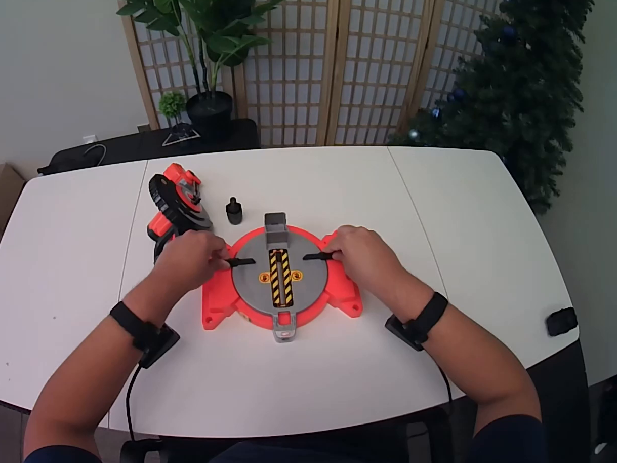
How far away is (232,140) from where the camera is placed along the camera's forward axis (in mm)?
1197

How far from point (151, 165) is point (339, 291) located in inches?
20.33

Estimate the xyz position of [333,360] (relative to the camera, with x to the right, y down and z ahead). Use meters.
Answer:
(0.045, 0.201, 0.461)

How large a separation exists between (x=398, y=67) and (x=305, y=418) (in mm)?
1342

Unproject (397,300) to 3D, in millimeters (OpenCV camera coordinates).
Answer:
(116, 87, 382)

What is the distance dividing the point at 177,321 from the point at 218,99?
0.877 meters

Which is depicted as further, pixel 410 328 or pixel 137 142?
pixel 137 142

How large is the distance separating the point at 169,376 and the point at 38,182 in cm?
63.7

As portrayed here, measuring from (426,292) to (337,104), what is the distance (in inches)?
43.30

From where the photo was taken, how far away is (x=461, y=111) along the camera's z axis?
3.069 ft

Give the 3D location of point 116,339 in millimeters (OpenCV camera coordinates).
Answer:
(-214, 125, 288)

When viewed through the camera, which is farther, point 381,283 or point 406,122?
point 406,122

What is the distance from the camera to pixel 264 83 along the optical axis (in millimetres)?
1171

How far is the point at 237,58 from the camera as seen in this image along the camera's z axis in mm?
992

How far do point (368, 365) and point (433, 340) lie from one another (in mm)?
140

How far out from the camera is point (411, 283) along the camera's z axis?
1.289 feet

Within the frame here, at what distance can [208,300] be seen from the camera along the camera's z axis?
0.453 meters

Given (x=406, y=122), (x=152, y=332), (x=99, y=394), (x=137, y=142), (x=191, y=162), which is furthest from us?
(x=406, y=122)

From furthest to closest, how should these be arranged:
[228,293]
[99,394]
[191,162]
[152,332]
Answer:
[191,162] > [228,293] > [152,332] > [99,394]

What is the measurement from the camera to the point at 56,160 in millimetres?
1025

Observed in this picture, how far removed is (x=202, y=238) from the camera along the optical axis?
16.01 inches

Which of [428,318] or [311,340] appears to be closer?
[428,318]

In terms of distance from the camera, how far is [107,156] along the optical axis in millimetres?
1090
